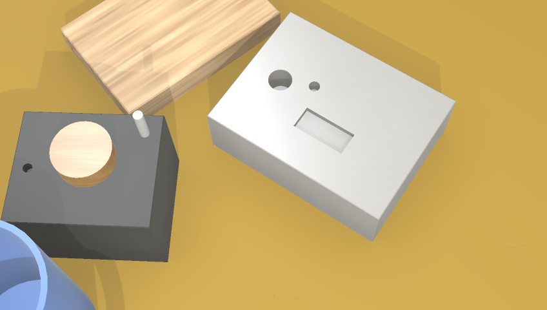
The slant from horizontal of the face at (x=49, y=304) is 90°.
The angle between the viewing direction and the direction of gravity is 25°.
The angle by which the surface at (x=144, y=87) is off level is 0°.
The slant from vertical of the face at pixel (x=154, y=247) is 0°.
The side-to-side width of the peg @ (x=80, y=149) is 0.03 m.
